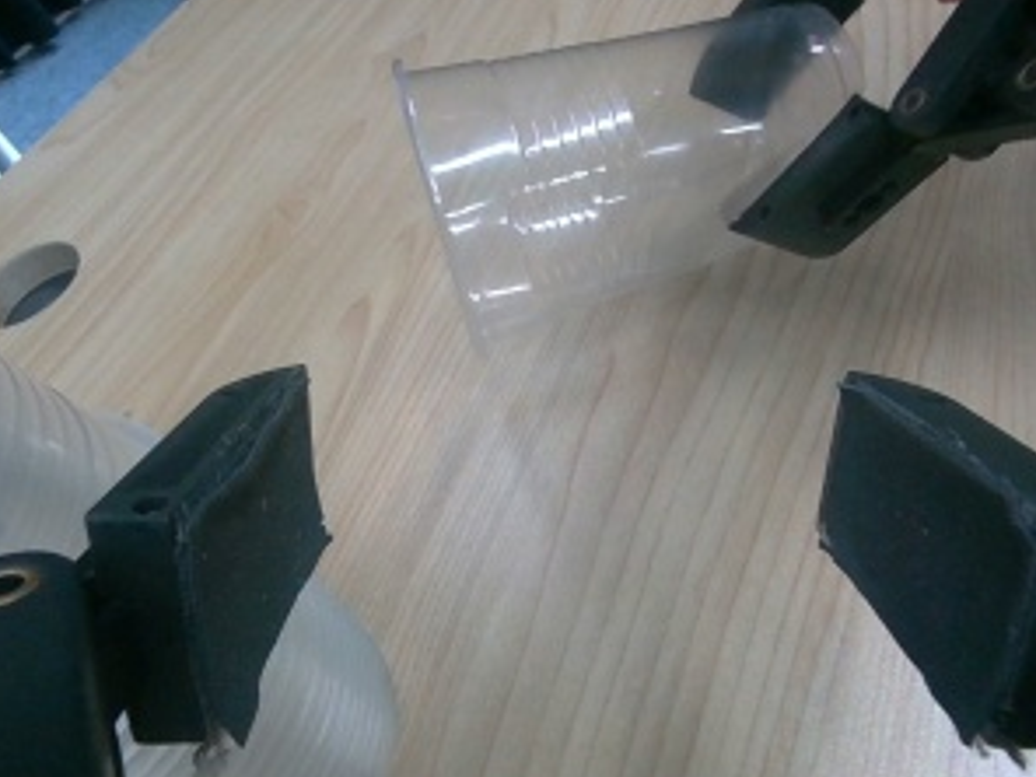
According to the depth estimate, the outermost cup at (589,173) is 168 mm from the camera.
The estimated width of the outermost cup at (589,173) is 53 mm.
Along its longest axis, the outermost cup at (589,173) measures 97 mm.
